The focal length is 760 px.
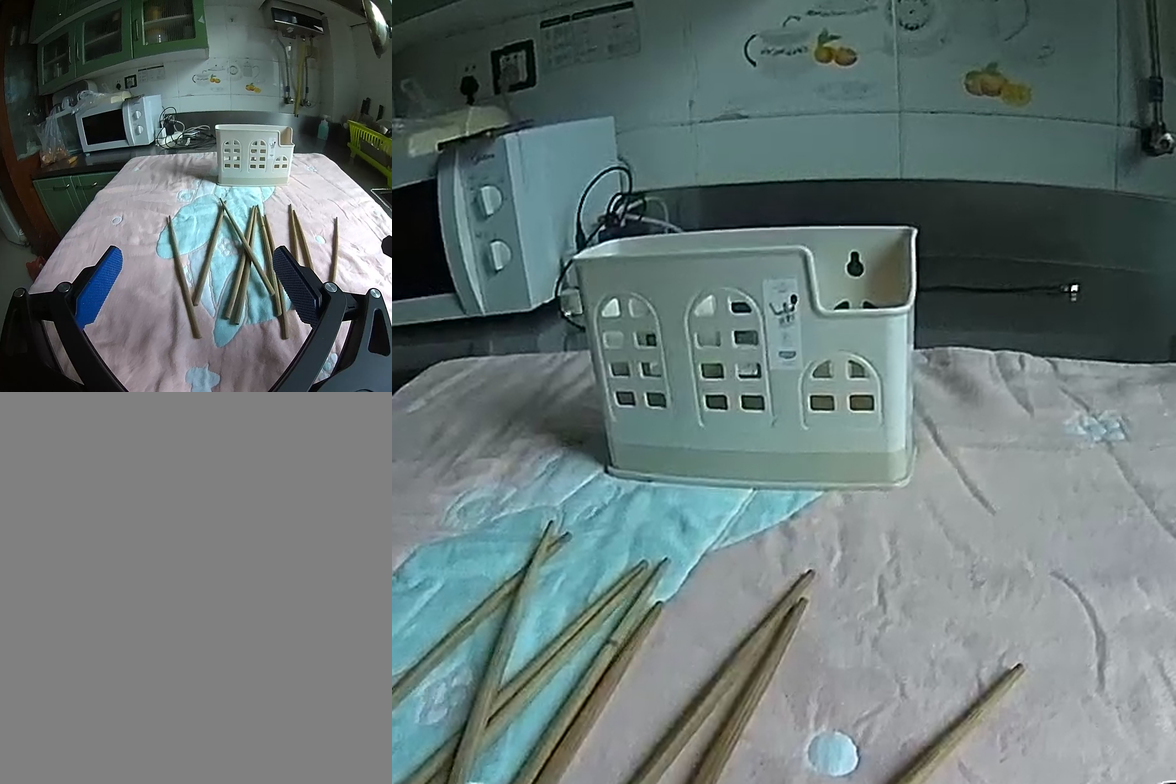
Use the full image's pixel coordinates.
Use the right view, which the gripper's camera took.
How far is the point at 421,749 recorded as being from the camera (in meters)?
0.27

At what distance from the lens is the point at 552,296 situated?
100.0cm

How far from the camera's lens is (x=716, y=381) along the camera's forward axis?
436 millimetres

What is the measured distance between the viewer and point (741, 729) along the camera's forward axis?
0.878ft

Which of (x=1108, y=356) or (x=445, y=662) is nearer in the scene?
(x=445, y=662)

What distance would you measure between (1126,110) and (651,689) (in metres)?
1.09

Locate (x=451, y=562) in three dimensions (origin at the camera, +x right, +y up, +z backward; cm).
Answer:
(-19.0, -8.9, -39.7)

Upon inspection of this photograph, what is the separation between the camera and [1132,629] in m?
0.30

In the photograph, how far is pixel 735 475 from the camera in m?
0.46

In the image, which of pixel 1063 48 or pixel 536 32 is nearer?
pixel 1063 48

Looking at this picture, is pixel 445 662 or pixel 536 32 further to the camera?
pixel 536 32

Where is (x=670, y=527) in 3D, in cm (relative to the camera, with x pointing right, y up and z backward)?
(-6.3, -7.4, -41.2)

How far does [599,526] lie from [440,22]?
981 millimetres

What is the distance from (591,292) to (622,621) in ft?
0.66

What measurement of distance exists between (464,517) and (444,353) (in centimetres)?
51.9

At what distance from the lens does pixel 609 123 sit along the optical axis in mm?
1129

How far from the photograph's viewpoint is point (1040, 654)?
0.968 ft

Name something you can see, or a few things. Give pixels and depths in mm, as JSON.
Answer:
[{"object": "pink towel", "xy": [1130, 579], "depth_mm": 337}]
